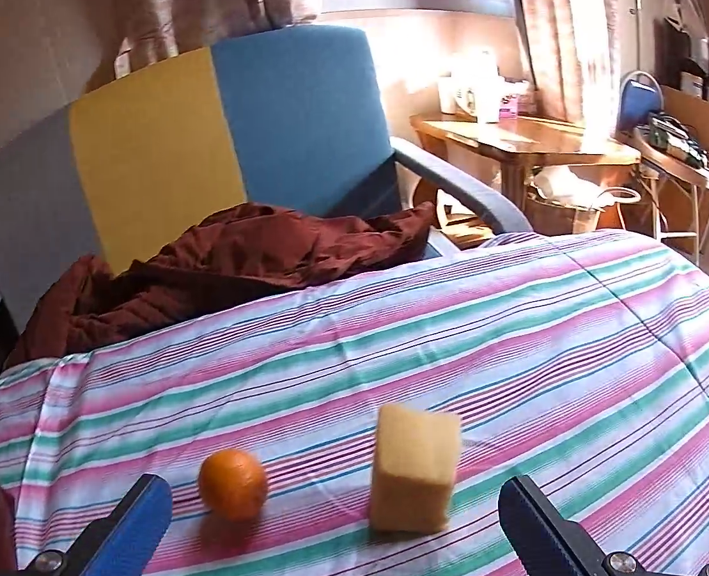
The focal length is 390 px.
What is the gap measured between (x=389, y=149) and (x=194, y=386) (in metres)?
0.78

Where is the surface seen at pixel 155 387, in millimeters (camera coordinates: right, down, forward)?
(-197, 92, 344)

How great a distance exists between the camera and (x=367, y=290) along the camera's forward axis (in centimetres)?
43.8

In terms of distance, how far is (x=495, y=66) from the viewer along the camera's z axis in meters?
0.98

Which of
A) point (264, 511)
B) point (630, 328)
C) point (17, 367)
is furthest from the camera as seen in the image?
point (17, 367)

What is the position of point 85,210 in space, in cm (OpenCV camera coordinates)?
(-63.3, -22.0, 77.7)

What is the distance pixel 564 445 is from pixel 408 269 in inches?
10.74

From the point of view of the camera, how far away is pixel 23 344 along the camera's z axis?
0.48 meters

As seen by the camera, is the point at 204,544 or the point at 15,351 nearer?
the point at 204,544

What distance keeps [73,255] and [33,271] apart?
5.47 inches

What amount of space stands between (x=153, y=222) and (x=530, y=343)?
2.731ft

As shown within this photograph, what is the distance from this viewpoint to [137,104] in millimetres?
747

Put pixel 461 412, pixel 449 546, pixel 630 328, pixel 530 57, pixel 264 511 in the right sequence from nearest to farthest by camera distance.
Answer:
pixel 449 546
pixel 264 511
pixel 461 412
pixel 630 328
pixel 530 57

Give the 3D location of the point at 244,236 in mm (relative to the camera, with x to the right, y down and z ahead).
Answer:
(-152, -76, 537)

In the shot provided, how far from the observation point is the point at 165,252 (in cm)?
55.3

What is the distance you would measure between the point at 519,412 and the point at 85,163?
98.0cm

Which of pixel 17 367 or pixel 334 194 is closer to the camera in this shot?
pixel 17 367

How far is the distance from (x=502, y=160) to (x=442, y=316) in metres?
0.59

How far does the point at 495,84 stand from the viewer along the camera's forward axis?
1018 millimetres

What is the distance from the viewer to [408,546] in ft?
0.68

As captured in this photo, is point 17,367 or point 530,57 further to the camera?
point 530,57

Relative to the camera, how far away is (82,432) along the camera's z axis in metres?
0.30

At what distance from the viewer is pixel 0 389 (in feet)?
1.22
